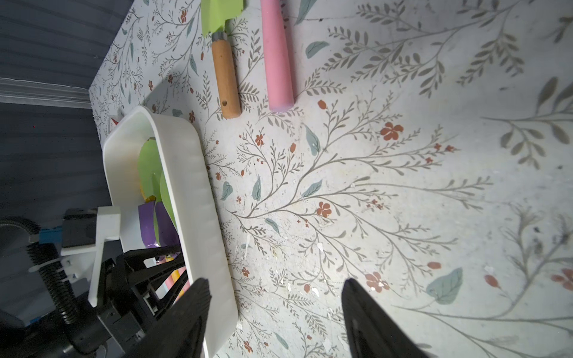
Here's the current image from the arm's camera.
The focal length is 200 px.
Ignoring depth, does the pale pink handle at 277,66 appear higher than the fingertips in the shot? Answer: Yep.
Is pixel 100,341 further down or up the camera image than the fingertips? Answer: In the camera image, pixel 100,341 appears further down.
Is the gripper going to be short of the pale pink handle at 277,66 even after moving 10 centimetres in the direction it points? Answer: yep
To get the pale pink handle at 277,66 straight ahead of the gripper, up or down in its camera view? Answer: Up, in the camera frame.
